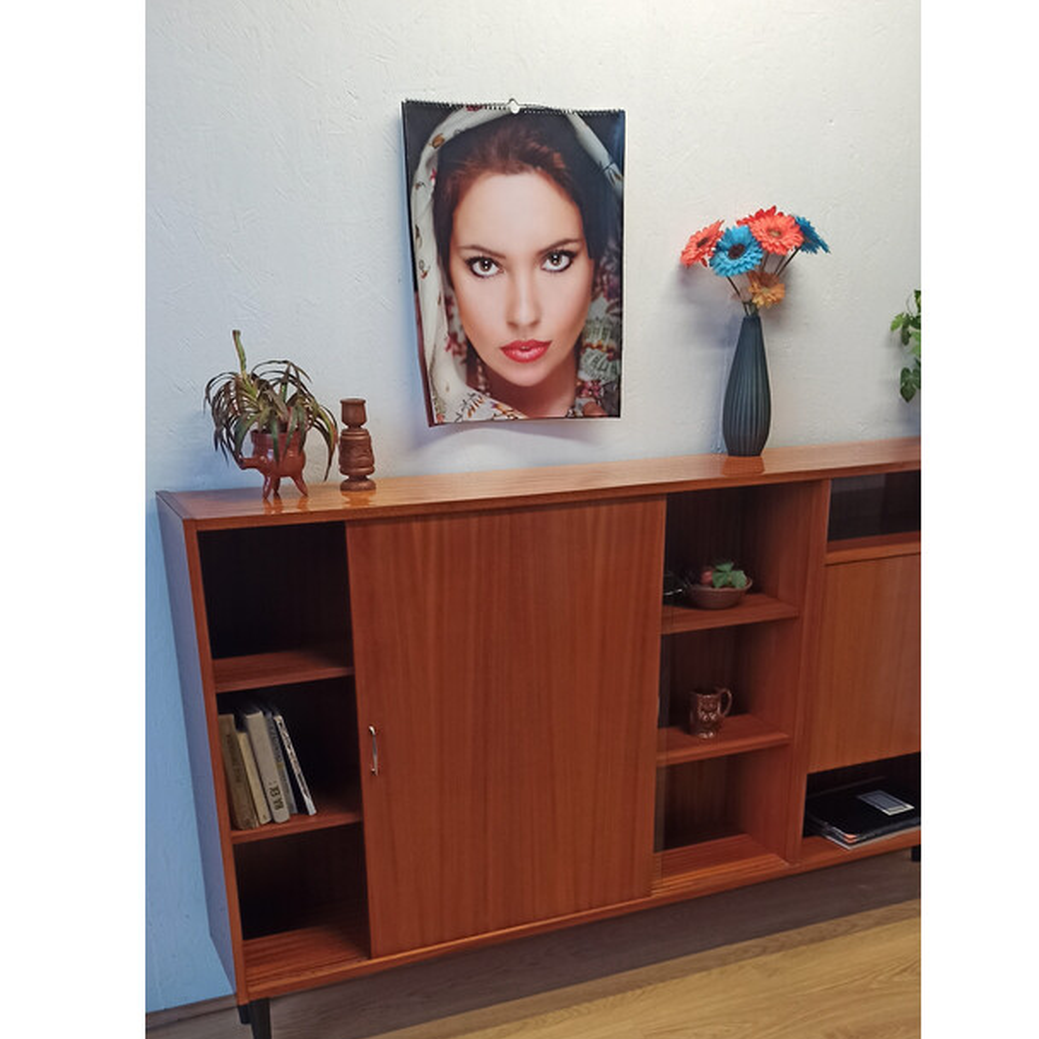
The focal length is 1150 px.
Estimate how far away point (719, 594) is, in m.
2.48
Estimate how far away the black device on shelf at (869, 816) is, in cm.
276.4
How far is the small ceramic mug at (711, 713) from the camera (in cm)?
255.7
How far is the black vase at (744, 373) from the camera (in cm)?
258.4
